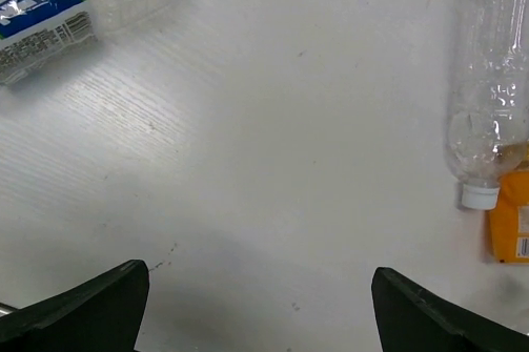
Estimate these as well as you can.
Operator: How far should the end effector advance along its axis to be level with the blue label at (x=14, y=1)? In inches, please.
Robot: Roughly 5.6 inches
Operator: Determine whether the orange bottle at (x=528, y=219) is within 18 inches of the end-effector fingertips.
Robot: Yes
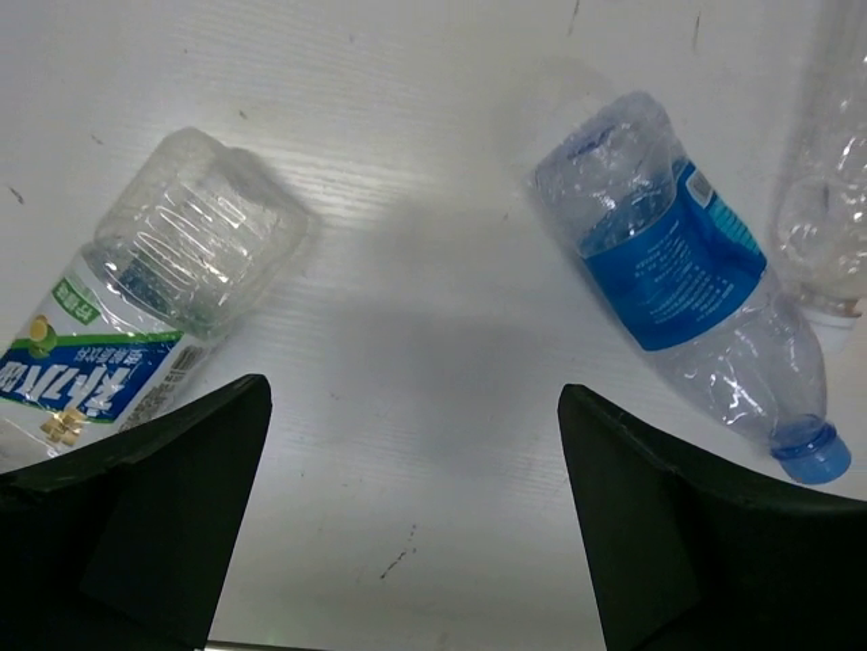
Operator: How far should the end effector advance along its axis to be level with the blue-labelled bottle at (x=679, y=267)? In inches, please.
Robot: Roughly 3.7 inches
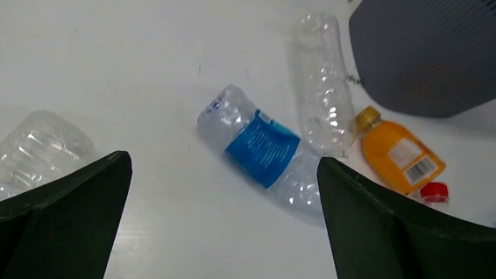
Operator: How far should the end effector advance along its axis to be level with the blue label at (x=265, y=147)? In inches, please.
Robot: Roughly 5.0 inches
